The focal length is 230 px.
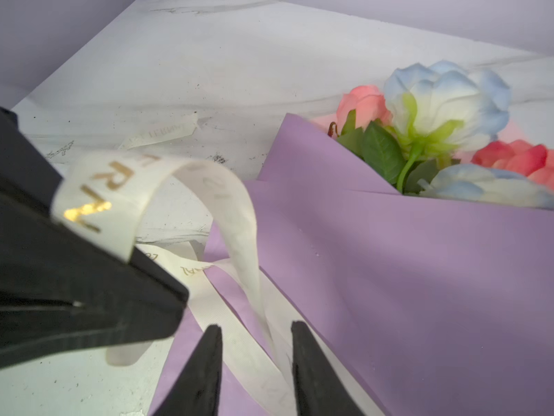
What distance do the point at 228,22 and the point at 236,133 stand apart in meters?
0.239

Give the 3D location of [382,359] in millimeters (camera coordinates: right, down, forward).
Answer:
(73, 100, 177)

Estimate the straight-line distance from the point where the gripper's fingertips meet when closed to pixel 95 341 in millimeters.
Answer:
54

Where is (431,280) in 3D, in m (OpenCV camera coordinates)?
(0.117, 0.051, 0.193)

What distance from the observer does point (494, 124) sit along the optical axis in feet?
0.605

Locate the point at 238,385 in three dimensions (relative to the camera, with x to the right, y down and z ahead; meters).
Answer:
(-0.032, 0.134, 0.190)

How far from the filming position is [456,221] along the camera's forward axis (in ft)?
0.610

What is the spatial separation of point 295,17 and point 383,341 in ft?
1.449

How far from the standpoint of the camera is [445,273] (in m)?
0.189

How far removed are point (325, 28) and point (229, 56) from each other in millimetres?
156

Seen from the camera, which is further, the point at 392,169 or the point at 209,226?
the point at 209,226

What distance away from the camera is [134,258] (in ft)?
0.204

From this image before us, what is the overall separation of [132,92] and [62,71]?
0.185 metres

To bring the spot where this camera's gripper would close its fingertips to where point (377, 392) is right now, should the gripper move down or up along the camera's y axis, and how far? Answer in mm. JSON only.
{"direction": "down", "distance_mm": 71}

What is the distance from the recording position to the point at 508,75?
0.303m

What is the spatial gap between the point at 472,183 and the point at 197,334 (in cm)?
25.0

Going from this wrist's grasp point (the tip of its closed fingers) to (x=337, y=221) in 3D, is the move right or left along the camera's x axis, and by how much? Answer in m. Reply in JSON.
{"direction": "right", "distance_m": 0.061}

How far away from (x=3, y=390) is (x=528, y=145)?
19.96 inches

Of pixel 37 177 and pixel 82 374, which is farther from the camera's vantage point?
pixel 82 374

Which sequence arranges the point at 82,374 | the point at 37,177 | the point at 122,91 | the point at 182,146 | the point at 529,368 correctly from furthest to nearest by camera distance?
the point at 122,91
the point at 182,146
the point at 82,374
the point at 529,368
the point at 37,177

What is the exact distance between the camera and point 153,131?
1.028 ft

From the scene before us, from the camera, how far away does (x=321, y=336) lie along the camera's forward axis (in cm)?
17.4

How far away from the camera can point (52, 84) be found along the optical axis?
37.9 cm

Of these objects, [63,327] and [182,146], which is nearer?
[63,327]

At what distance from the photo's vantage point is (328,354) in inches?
6.76

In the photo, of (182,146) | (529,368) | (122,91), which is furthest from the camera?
(122,91)

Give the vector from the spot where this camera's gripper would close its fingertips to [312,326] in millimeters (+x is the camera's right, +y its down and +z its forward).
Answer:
(36, 33, 82)
